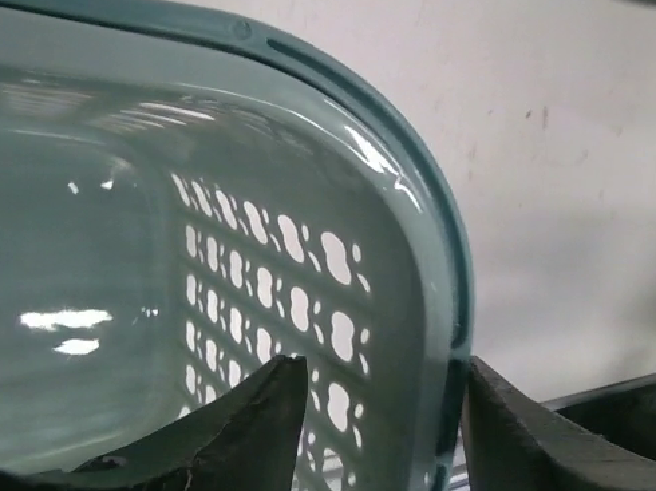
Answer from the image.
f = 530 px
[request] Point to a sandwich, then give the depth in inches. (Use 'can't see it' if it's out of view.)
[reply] can't see it
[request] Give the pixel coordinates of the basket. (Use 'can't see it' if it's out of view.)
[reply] <352, 281>
